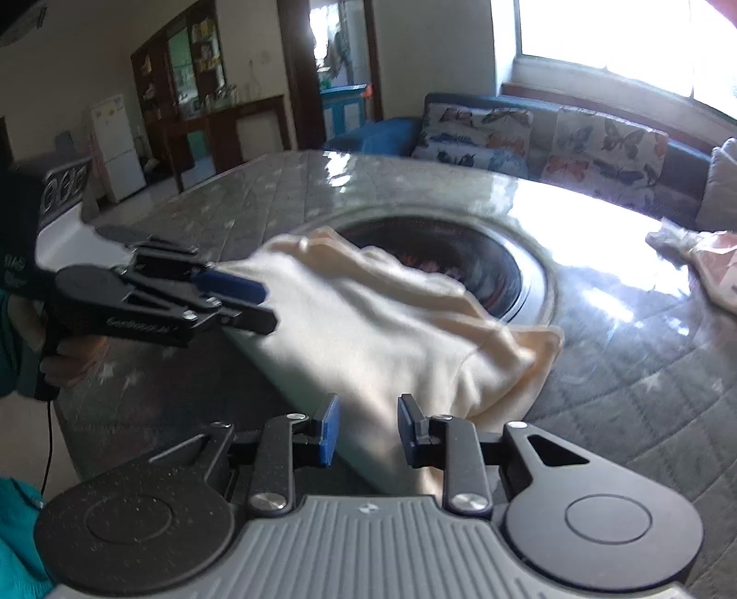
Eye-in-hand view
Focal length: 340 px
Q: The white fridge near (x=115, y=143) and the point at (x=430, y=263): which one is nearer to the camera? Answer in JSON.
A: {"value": "point at (x=430, y=263)"}
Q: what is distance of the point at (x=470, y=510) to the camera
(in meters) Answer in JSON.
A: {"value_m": 0.054}
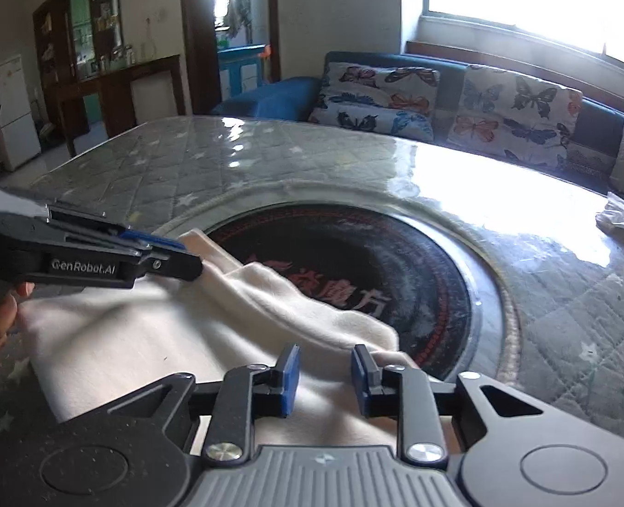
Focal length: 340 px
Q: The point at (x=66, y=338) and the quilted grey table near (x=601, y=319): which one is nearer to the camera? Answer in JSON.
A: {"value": "point at (x=66, y=338)"}
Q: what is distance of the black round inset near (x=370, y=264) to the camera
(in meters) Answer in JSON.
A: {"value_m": 0.260}
